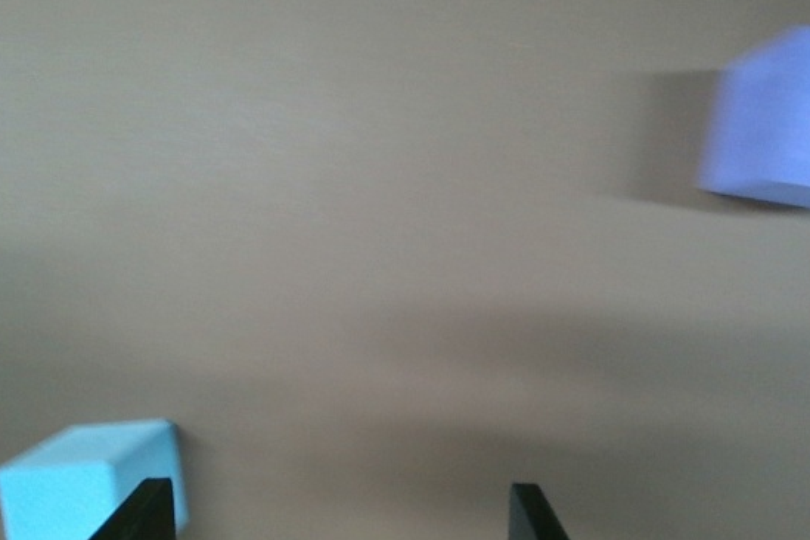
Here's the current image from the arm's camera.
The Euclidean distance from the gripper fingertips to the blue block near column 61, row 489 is 18.6 centimeters.
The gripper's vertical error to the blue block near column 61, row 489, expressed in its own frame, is 5.1 centimeters down.
